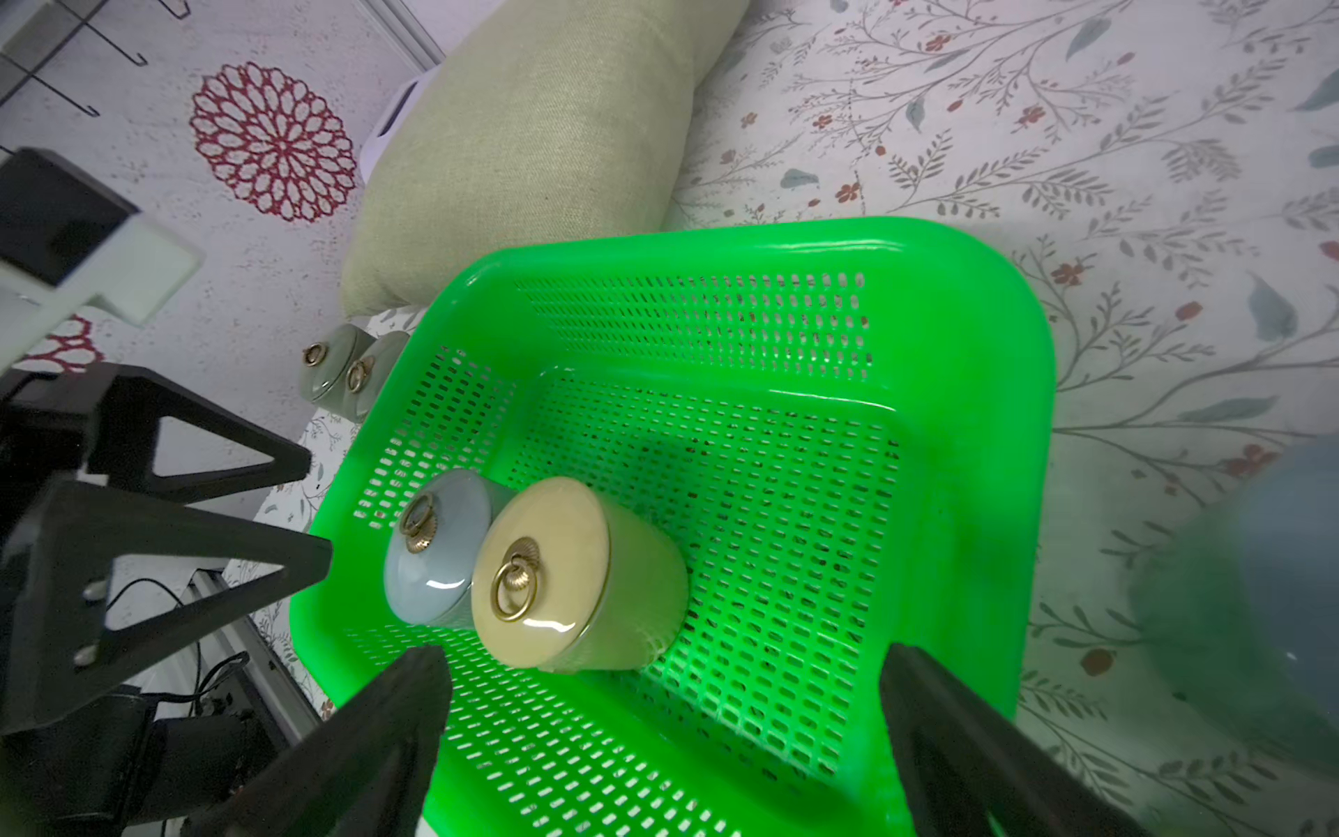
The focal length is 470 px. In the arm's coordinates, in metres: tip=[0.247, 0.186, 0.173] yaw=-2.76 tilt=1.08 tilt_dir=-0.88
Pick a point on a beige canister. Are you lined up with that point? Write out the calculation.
Beige canister: pixel (579, 594)
Spot straight below the gripper: (836, 695)
Gap right in the picture ≈ -0.077 m
Gap up in the picture ≈ 0.031 m
Picture right, in the arm's axes = (cos(yaw), sin(yaw)) = (cos(-2.76), sin(-2.76)) = (-0.928, -0.372)
Picture up, in the arm's axes = (-sin(yaw), cos(yaw)) = (0.372, -0.928)
Move = gap right × picture right + gap up × picture up = -0.077 × (-0.928, -0.372) + 0.031 × (0.372, -0.928) = (0.083, 0.000) m
Goal = tip + move = (0.247, 0.186) + (0.083, 0.000) = (0.330, 0.186) m
Length of the move = √(0.083² + 0.000²) = 0.083 m
Lined up (within 0.02 m)? 0.083 ≥ 0.02, so no
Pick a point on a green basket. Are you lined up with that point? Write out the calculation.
Green basket: pixel (797, 385)
Spot straight below the gripper: (836, 695)
Gap right in the picture ≈ 0.006 m (as if seen from straight overhead; perspective puts the point's pixel left of the landing spot)
Gap up in the picture ≈ 0.151 m
Picture right, in the arm's axes = (cos(yaw), sin(yaw)) = (cos(-2.76), sin(-2.76)) = (-0.928, -0.372)
Picture up, in the arm's axes = (-sin(yaw), cos(yaw)) = (0.372, -0.928)
Move = gap right × picture right + gap up × picture up = 0.006 × (-0.928, -0.372) + 0.151 × (0.372, -0.928) = (0.051, -0.142) m
Goal = tip + move = (0.247, 0.186) + (0.051, -0.142) = (0.298, 0.044) m
Length of the move = √(0.051² + (-0.142)²) = 0.151 m
Lined up (within 0.02 m)? 0.151 ≥ 0.02, so no
